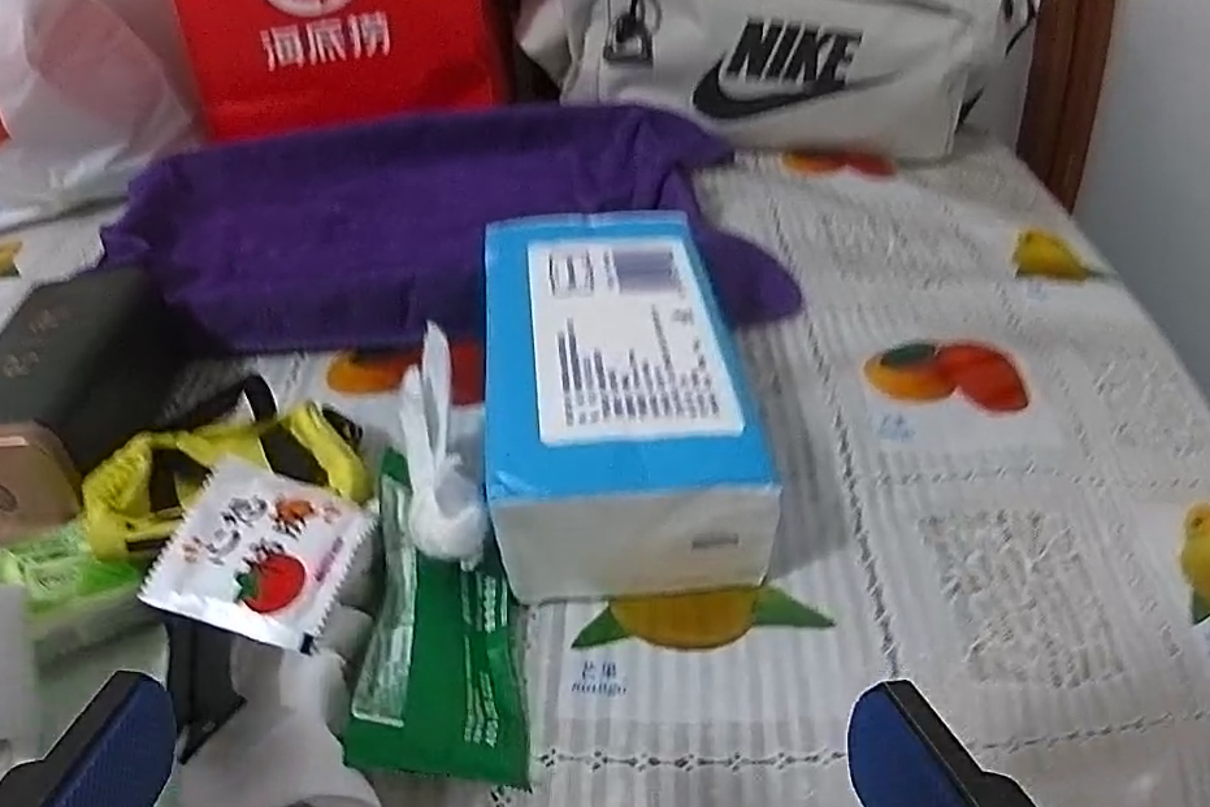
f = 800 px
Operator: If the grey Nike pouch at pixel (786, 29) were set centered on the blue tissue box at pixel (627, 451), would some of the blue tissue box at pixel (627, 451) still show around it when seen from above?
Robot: no
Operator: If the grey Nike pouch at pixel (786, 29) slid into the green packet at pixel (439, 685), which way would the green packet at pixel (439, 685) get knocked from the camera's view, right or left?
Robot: left
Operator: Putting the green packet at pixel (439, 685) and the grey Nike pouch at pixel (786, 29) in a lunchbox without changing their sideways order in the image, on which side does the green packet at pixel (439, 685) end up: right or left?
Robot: left
